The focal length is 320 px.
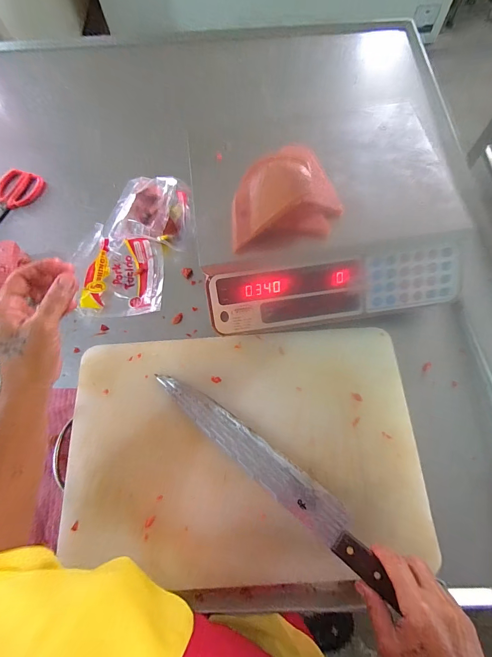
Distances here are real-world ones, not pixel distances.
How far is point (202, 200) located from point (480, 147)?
5.417 feet

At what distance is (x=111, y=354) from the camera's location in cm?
45.6

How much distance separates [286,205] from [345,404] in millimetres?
263

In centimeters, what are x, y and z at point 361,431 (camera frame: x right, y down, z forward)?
(14.8, 13.2, 41.4)

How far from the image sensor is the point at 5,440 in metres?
0.29

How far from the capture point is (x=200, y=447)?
1.338ft

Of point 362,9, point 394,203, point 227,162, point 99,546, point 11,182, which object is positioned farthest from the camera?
point 362,9

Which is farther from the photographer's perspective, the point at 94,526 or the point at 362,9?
the point at 362,9

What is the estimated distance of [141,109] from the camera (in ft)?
2.11

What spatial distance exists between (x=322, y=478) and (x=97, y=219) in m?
0.59

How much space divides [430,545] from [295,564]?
0.520 ft

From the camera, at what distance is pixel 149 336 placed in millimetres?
505

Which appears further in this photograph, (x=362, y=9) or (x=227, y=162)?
(x=362, y=9)

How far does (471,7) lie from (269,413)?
2.81 metres

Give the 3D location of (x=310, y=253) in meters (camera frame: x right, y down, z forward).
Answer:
(0.087, -0.099, 0.431)

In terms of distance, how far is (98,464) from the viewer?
410 millimetres

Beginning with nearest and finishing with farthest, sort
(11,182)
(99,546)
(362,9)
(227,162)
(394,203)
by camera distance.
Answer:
(99,546) < (394,203) < (227,162) < (11,182) < (362,9)

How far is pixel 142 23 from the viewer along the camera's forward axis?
187.6 cm

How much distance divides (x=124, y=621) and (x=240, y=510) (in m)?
0.16

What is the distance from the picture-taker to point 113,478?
0.41m

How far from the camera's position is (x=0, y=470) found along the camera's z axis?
0.28 meters

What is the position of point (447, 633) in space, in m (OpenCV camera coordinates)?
(0.169, 0.255, 0.270)

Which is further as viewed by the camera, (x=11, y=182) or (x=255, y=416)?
(x=11, y=182)
